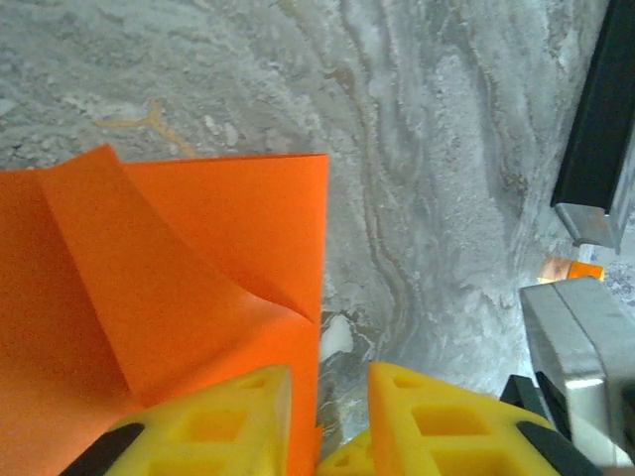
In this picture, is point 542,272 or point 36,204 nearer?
point 36,204

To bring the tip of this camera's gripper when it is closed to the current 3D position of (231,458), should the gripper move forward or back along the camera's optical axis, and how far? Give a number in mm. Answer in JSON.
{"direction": "back", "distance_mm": 38}

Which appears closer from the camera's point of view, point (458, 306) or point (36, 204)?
point (36, 204)

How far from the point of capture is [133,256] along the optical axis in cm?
8.0

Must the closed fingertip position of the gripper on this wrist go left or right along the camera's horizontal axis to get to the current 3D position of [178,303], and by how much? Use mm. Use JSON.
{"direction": "left", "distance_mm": 34}

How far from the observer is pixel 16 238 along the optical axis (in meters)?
0.066

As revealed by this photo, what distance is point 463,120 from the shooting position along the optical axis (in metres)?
0.186

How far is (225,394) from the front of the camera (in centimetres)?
7.4

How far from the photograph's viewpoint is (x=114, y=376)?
0.085 m

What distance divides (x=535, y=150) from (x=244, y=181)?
0.826 ft

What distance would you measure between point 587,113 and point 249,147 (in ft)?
1.150

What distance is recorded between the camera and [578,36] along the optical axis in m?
0.297

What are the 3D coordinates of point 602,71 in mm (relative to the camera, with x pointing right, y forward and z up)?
(241, 331, 144)

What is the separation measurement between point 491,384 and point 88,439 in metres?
0.316

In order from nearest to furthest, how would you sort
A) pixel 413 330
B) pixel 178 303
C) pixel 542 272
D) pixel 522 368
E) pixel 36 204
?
pixel 36 204
pixel 178 303
pixel 413 330
pixel 542 272
pixel 522 368

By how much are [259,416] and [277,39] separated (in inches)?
3.51

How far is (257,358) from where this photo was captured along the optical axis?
11.1 centimetres

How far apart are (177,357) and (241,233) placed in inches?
1.32

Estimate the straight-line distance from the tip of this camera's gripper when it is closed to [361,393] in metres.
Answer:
0.084

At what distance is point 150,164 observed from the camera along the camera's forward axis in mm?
83

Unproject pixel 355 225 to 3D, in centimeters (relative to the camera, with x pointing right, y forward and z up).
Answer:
(1.2, 14.1, 0.5)

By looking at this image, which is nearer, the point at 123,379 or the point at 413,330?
the point at 123,379

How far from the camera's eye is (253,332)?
108 millimetres

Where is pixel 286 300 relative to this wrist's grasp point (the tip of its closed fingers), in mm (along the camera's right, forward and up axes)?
(-12, 26, 16)

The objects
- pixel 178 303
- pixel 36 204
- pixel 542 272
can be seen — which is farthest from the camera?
pixel 542 272

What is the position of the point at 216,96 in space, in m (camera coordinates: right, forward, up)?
(-0.025, 0.091, 0.034)
